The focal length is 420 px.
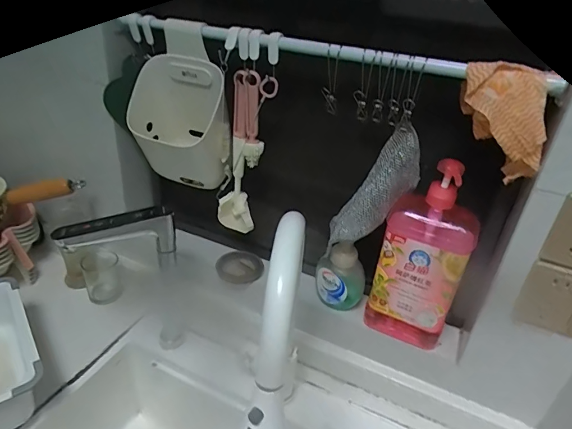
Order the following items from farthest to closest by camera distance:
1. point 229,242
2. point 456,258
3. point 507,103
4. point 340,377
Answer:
1. point 229,242
2. point 340,377
3. point 456,258
4. point 507,103

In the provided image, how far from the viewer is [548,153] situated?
443 mm

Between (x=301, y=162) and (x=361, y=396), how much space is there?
1.297 feet

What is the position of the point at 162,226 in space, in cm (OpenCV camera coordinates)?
(-18.0, 1.7, 60.6)

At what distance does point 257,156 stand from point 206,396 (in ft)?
1.476

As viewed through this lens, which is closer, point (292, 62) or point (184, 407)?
point (292, 62)

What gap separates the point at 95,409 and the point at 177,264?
274 millimetres

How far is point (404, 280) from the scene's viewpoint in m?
0.583

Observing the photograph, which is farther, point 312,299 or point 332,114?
point 312,299

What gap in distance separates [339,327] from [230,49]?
0.494 metres

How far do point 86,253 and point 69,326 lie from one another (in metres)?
0.141

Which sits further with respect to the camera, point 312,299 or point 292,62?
point 312,299

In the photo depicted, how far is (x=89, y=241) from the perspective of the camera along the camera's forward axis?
60.6 cm

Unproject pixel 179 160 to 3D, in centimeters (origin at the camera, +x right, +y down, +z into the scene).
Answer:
(-16.3, -8.2, 63.6)

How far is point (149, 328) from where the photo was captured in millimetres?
752

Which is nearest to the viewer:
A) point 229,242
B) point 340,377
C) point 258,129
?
point 258,129

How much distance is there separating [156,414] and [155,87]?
56.7 centimetres

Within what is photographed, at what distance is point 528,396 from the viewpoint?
0.587 meters

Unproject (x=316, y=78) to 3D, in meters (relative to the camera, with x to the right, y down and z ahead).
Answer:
(0.040, -0.179, 0.549)

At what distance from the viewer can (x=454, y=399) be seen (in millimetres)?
623

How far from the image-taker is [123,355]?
732mm

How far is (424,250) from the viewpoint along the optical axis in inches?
21.71

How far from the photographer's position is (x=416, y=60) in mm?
491
